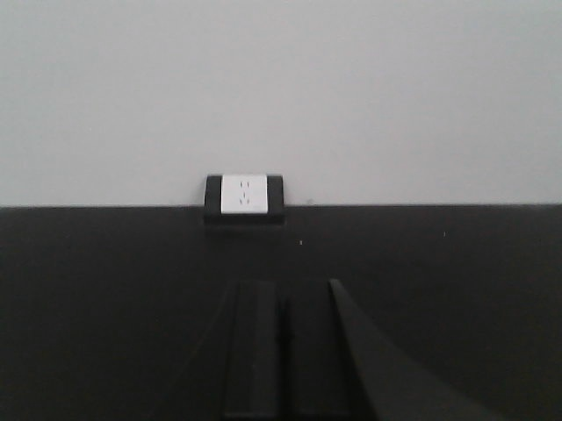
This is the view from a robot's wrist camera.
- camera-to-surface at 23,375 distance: 47 cm.
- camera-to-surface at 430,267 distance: 68 cm.
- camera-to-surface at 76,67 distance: 74 cm.
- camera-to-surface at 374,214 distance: 84 cm.
